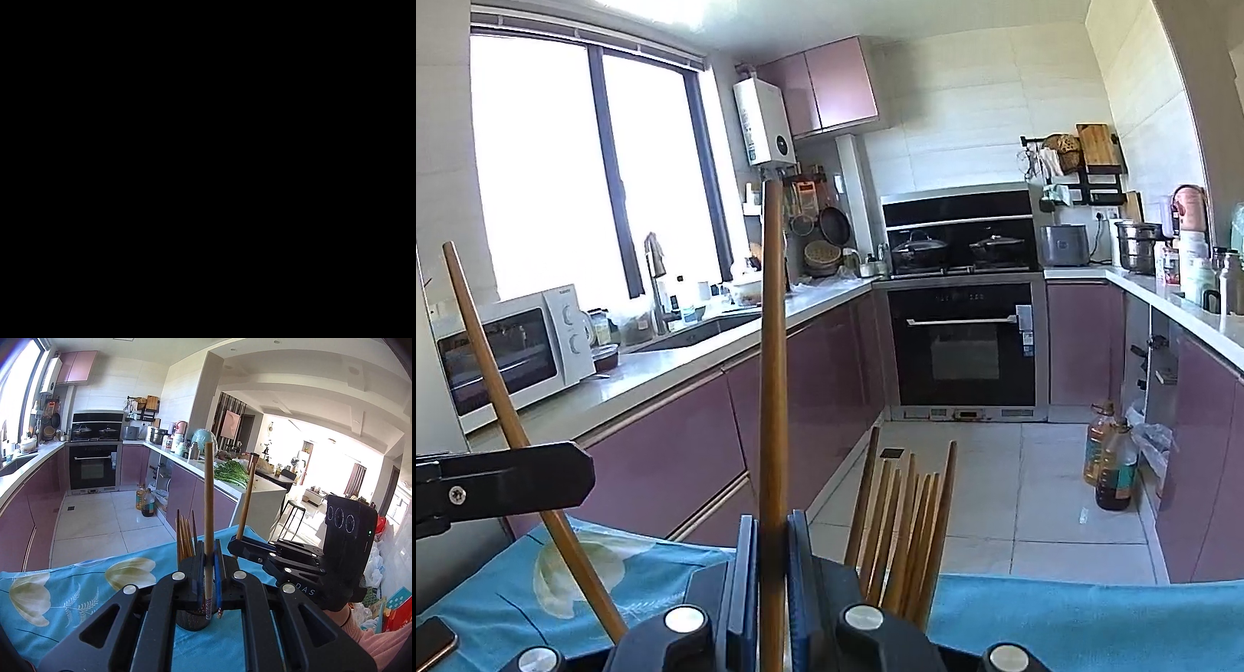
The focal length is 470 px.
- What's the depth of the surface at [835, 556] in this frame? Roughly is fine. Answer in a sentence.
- Relative to the camera, the surface at [835, 556] sits at a depth of 1.5 m.
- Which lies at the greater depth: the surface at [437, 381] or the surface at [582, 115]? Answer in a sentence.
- Between the surface at [582, 115] and the surface at [437, 381], the one that lies farther from the camera is the surface at [582, 115].
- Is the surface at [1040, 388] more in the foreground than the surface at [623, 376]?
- No
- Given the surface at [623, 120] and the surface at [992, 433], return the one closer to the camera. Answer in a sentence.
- The nearer to the camera, of the surface at [623, 120] and the surface at [992, 433], is the surface at [623, 120].
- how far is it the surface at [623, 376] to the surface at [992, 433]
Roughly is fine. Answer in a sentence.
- The distance of the surface at [623, 376] from the surface at [992, 433] is about 1.8 m.
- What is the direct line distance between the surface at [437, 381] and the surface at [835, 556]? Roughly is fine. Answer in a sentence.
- distance from the surface at [437, 381] to the surface at [835, 556] is roughly 1.4 m
